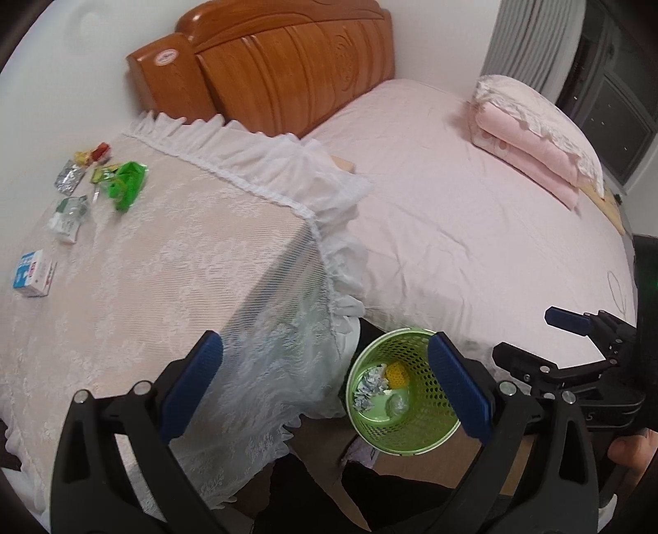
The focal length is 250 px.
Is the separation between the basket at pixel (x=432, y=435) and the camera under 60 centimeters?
yep
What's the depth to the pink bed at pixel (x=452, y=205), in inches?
The range from the camera to the pink bed at pixel (x=452, y=205) is 27 inches.
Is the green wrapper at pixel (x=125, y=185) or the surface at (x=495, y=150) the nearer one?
Between the green wrapper at pixel (x=125, y=185) and the surface at (x=495, y=150), the lens is nearest to the green wrapper at pixel (x=125, y=185).
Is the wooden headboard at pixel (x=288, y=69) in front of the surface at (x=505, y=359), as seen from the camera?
nope
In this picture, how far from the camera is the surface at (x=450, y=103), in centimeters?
The surface at (x=450, y=103) sits 110 centimeters from the camera.
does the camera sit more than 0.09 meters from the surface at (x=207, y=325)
yep
